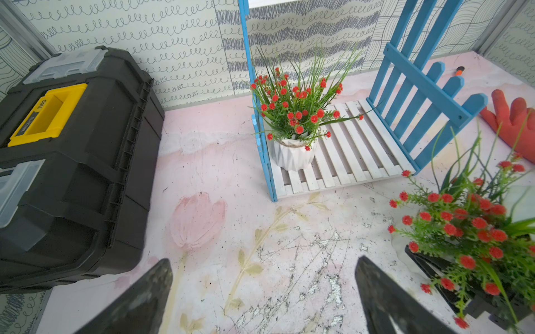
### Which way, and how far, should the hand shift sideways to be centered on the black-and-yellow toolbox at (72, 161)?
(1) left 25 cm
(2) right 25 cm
(1)

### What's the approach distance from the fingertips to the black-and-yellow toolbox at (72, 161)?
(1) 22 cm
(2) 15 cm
(2)

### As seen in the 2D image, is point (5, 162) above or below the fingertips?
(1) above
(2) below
(1)

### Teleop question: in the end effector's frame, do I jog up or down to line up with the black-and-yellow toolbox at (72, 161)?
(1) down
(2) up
(1)

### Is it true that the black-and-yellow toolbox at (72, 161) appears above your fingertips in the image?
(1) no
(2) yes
(2)

